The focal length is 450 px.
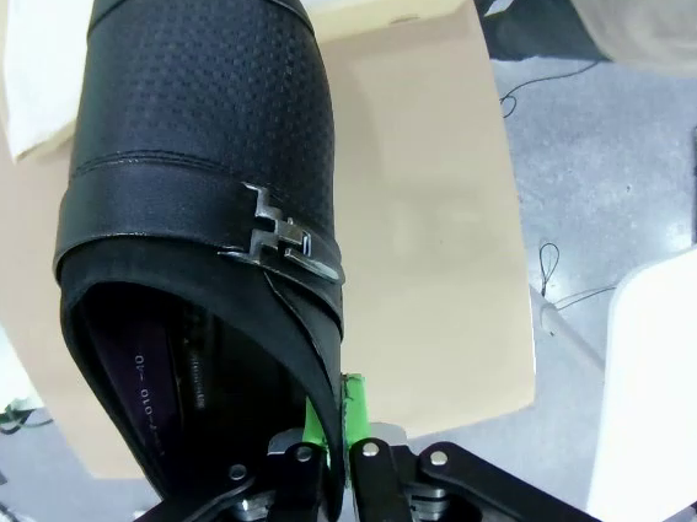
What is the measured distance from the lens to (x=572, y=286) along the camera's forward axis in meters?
1.38

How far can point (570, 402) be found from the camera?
5.039 ft

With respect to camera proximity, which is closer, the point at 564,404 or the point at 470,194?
the point at 470,194

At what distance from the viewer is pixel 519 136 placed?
1.21m

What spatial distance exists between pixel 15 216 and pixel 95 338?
41.1 cm

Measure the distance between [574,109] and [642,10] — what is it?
98.6 cm

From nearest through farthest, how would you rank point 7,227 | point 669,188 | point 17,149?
point 17,149
point 7,227
point 669,188

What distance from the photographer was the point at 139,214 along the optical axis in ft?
0.30

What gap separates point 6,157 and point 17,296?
16.0cm

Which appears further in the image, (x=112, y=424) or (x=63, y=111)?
(x=112, y=424)

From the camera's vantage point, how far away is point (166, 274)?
0.291 ft

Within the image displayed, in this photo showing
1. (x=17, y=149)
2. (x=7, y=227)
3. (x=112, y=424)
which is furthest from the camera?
(x=112, y=424)

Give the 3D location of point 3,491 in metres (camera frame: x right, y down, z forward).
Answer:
(-2.056, 1.379, 1.824)

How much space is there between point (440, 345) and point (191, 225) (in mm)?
382

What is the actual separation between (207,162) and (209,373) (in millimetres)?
70

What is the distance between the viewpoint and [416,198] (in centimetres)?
39.1

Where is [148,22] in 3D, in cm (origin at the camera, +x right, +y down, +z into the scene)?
(-5.8, -7.0, 10.8)

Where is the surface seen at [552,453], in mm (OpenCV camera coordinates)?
(856, 804, 1619)

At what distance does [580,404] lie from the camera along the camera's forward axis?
1.54m

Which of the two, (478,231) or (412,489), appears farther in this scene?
(478,231)

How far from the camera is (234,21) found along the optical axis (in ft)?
0.38

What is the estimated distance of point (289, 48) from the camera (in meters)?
0.13

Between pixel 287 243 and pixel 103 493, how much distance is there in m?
2.34
